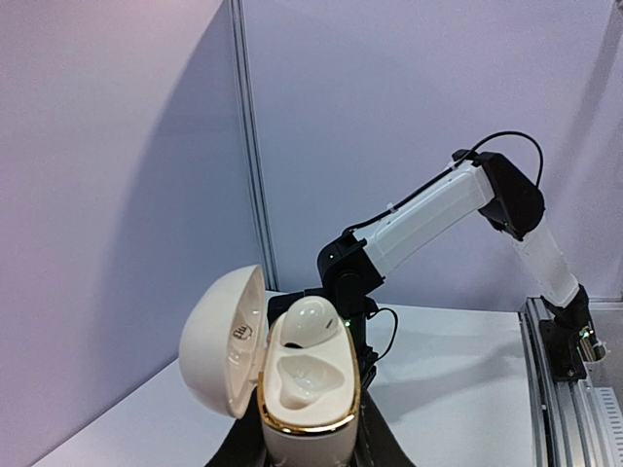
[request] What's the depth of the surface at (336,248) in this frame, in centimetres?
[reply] 39.9 cm from the camera.
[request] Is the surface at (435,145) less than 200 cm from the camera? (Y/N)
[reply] Y
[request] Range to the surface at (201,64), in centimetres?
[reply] Its depth is about 71.4 cm.
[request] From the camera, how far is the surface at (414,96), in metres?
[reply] Close to 0.690 m.
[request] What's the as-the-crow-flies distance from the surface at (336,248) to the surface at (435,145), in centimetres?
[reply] Around 45.3 cm.
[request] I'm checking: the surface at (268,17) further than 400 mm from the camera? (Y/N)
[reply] Y
